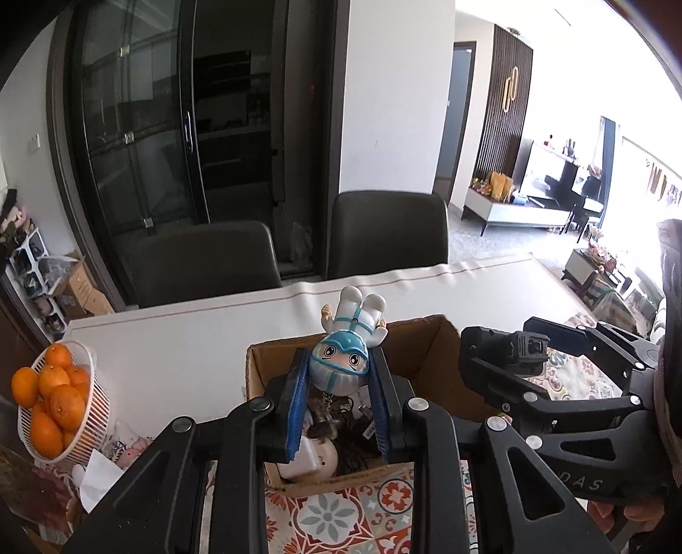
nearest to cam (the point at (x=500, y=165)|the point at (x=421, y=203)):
the point at (x=421, y=203)
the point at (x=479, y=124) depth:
201.6cm
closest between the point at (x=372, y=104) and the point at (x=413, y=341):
the point at (x=413, y=341)
